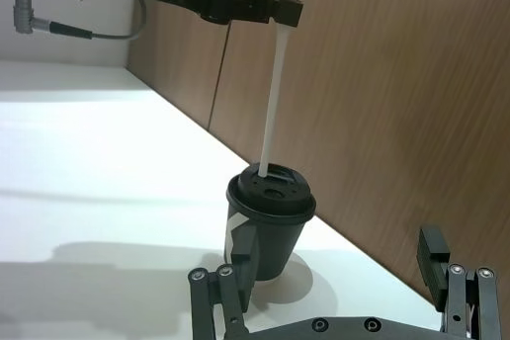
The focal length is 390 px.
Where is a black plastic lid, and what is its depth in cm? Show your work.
Location: (280, 199)
Endpoints: (228, 185), (314, 201)
Size in pixels = sqrt((314 - 228)**2 + (201 - 185)**2) = 87 px
Physical size ~ 8.5 cm
Distance = focal length * physical size / size in pixels = 390 * 8.5 / 87 = 38.1 cm
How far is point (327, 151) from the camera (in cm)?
54.6
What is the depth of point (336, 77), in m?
0.52
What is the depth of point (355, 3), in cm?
48.9
